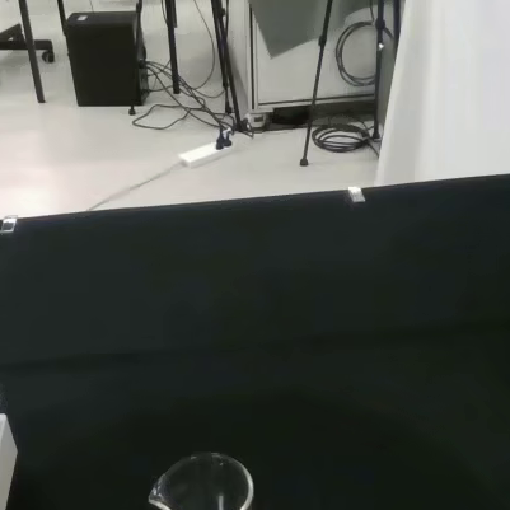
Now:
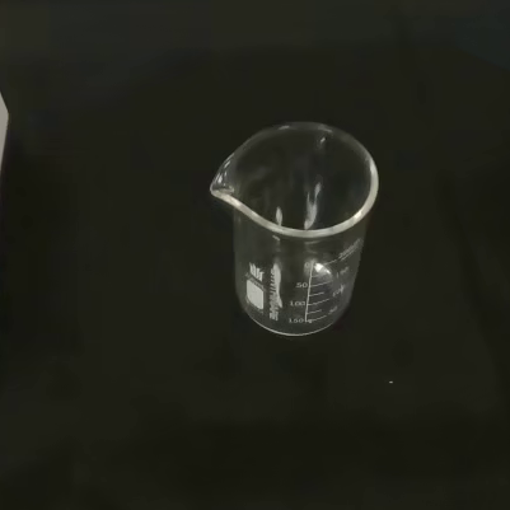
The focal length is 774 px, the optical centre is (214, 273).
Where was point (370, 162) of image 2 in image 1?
[248, 476]
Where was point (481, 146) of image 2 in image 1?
[344, 463]
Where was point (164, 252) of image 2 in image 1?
out of view
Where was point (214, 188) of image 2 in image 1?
[151, 498]
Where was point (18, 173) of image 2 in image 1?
[21, 494]
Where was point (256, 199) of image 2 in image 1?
[181, 505]
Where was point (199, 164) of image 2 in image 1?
[149, 482]
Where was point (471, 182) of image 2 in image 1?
[337, 489]
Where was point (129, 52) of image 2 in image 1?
[103, 403]
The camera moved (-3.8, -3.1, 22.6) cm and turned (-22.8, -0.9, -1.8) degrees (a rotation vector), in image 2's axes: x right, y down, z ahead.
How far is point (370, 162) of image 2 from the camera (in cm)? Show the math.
Match in image 1: (248, 476)
Lens distortion: small
Corrected for the turn = (248, 476) rotated by (22.8, 0.9, 1.8) degrees = (258, 164)
Shift in x = 258 - 370 = -112 px
Pixels from centre = 258 - 214 = 44 px
Depth = (focal length * move right - pixels from centre * move ahead) / shift = (774 * (-3.8) - 44 * 22.6) / (-112) = (-2941.2 - 994.4) / (-112) = -3935.6 / (-112) = 35.1 cm
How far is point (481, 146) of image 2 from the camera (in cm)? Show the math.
Match in image 1: (344, 463)
Lens distortion: small
Corrected for the turn = (344, 463) rotated by (22.8, 0.9, 1.8) degrees = (353, 155)
Shift in x = 353 - 481 = -128 px
Pixels from centre = 353 - 214 = 139 px
Depth = (focal length * move right - pixels from centre * move ahead) / shift = (774 * (-3.8) - 139 * 22.6) / (-128) = (-2941.2 - 3141.4) / (-128) = -6082.6 / (-128) = 47.5 cm
